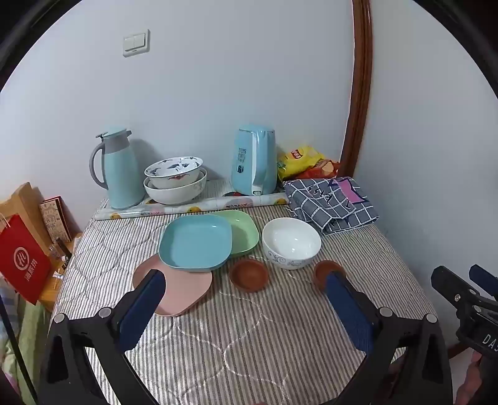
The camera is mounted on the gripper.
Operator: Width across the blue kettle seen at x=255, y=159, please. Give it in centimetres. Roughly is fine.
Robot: 13 cm
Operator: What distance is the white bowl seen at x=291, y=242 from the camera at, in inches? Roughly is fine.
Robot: 16 in
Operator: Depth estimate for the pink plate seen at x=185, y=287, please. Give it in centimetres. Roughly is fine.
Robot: 33 cm
